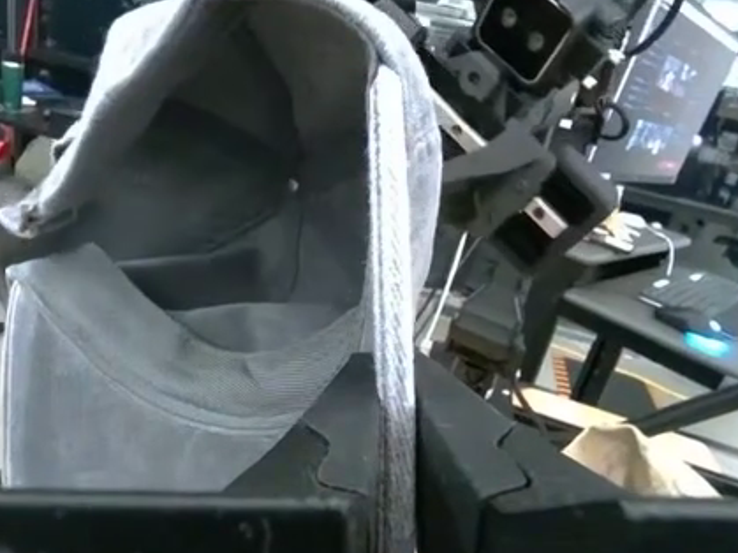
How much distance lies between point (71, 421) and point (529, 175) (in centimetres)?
22.7

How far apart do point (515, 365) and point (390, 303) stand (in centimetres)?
64.5

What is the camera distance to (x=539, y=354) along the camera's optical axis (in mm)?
1306

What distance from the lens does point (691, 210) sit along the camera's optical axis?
364.7cm

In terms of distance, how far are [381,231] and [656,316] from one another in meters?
1.246

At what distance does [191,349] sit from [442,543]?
4.36 inches

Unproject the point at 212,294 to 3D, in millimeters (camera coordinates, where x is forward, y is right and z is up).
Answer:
(180, -51, -6)

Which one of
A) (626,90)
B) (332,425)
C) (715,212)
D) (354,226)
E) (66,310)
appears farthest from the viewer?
(715,212)

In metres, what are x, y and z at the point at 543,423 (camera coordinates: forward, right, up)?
(0.795, 0.235, -0.200)

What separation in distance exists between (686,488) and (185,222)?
40.2cm

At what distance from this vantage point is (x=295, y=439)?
0.069 m

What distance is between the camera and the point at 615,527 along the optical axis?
0.036 m

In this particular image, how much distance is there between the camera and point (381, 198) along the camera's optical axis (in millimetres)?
92

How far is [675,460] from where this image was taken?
0.439 m

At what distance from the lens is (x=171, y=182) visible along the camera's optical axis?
16.9 cm

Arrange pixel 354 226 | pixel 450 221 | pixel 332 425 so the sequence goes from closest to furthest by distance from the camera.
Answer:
pixel 332 425, pixel 354 226, pixel 450 221

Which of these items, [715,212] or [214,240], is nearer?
[214,240]

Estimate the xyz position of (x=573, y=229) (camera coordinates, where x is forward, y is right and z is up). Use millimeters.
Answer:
(313, 108, 25)

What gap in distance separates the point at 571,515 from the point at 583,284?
4.443 ft

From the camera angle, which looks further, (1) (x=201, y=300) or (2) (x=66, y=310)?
(1) (x=201, y=300)

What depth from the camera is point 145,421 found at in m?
0.142

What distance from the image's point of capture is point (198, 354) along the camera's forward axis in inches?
6.18

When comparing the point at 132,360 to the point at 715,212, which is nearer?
the point at 132,360
